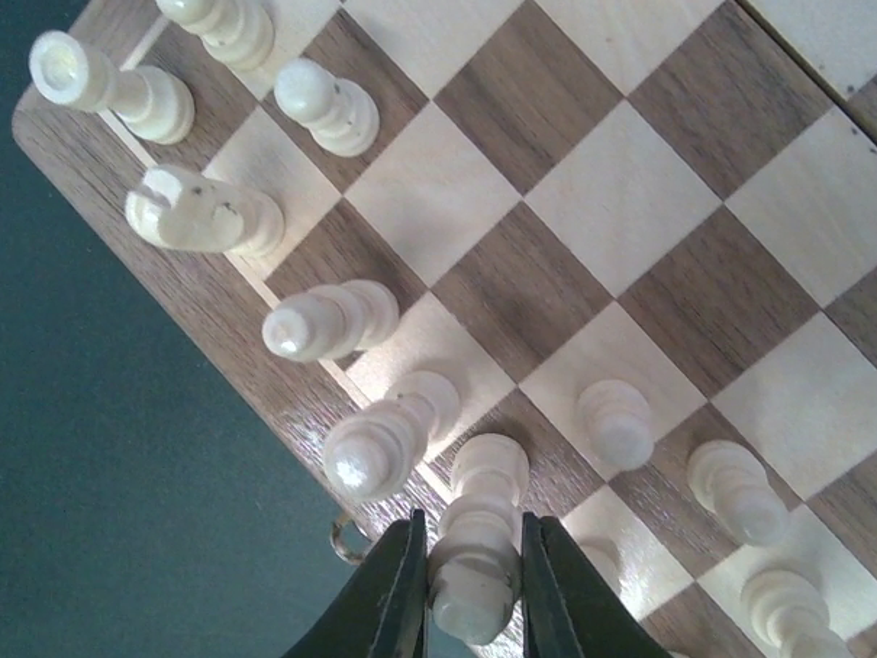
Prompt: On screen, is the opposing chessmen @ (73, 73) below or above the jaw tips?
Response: above

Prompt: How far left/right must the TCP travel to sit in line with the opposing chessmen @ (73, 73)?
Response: left 79 millimetres

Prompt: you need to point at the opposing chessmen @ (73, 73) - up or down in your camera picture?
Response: up

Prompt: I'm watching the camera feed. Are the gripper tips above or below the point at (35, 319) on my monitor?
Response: below

